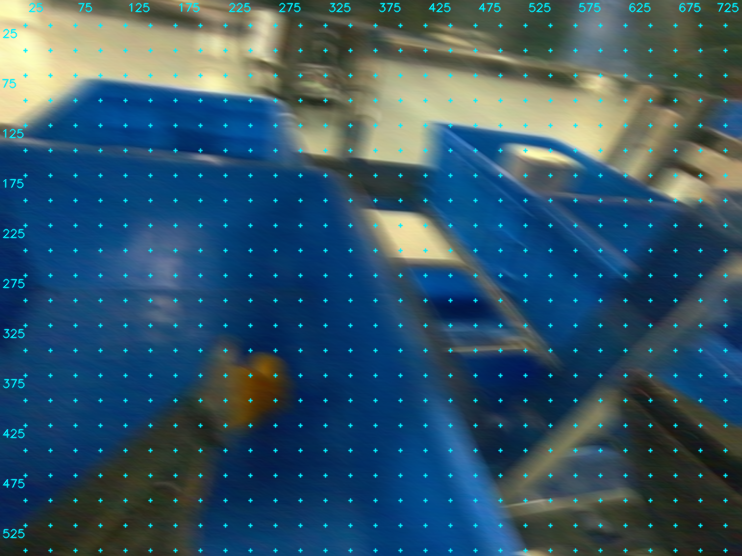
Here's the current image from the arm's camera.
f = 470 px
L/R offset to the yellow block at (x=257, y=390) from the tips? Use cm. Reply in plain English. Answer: Measured left/right from the fingertips, the yellow block at (x=257, y=390) sits 11.7 centimetres left.
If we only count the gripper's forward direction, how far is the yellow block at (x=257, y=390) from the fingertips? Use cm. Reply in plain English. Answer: The along-axis distance from the fingertips to the yellow block at (x=257, y=390) works out to 24.2 centimetres.
